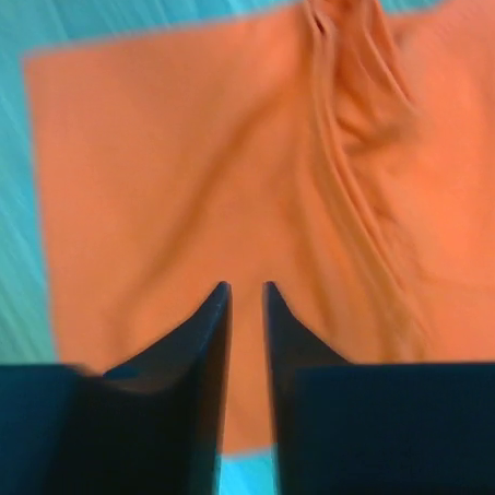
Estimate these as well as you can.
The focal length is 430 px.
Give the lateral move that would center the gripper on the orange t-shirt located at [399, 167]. 7.9 cm right
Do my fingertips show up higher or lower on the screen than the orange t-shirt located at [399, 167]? lower
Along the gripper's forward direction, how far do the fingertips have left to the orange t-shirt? 9.1 cm
